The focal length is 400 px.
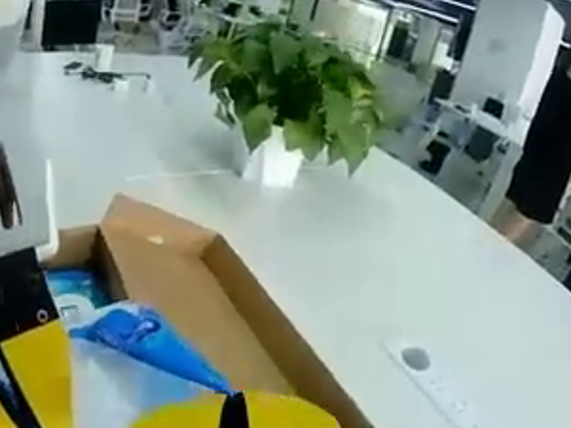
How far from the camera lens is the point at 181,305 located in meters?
0.365

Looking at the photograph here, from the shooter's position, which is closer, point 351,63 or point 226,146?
point 351,63

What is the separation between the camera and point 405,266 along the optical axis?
655mm

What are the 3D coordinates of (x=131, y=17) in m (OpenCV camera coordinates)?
(-2.206, -2.965, 5.141)

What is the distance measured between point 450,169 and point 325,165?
3419 mm

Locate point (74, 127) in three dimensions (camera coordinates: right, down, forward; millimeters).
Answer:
(-454, -192, 772)

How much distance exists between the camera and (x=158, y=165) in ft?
2.351

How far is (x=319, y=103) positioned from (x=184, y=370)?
56.8 centimetres

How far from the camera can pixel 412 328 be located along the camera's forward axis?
519 millimetres

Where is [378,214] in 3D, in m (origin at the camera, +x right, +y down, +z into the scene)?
(0.189, 0.002, 0.797)

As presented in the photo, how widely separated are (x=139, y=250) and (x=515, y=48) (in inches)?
217.68

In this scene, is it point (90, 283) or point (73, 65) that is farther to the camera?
point (73, 65)

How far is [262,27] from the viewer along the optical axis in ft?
2.109

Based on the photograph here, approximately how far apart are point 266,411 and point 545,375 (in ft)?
2.006

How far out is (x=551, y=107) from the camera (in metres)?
1.455

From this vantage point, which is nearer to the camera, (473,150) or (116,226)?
(116,226)

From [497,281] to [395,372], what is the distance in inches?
15.49

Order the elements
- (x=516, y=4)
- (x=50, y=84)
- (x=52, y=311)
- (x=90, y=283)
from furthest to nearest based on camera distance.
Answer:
(x=516, y=4) → (x=50, y=84) → (x=90, y=283) → (x=52, y=311)

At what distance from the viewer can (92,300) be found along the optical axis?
35.9cm

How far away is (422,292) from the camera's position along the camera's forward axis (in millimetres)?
601

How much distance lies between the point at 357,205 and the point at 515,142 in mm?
2634

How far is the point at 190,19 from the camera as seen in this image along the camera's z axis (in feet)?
18.132

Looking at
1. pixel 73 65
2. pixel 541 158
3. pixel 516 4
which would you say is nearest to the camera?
pixel 73 65
